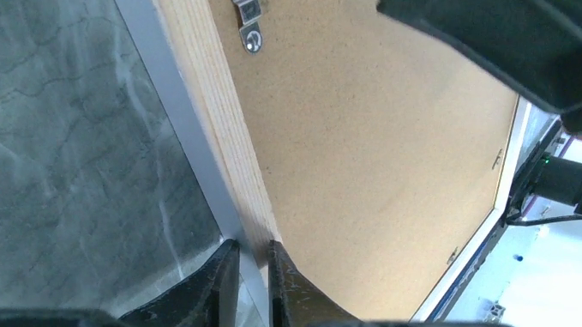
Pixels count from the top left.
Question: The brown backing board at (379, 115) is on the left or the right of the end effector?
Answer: Right.

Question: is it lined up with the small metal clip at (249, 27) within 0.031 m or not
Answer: No.

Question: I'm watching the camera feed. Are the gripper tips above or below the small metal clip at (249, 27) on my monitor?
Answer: Below.

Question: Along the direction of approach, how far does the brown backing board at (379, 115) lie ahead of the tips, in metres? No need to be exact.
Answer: 0.07 m.

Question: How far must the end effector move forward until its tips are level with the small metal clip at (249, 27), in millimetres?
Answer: 37 mm.

